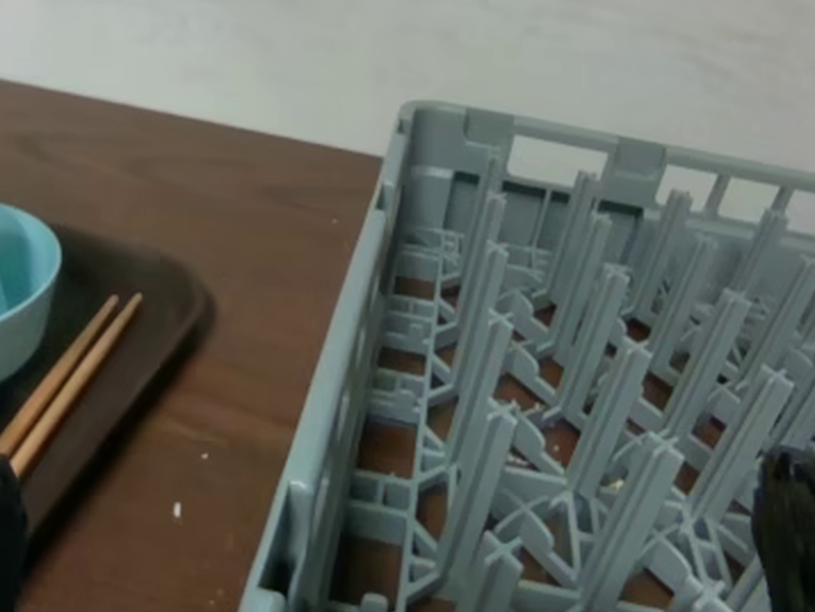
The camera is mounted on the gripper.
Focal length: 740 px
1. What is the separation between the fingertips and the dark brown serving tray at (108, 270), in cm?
34.7 cm
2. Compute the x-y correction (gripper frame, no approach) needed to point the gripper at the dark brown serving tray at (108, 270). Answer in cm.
left by 14.8 cm and down by 11.1 cm
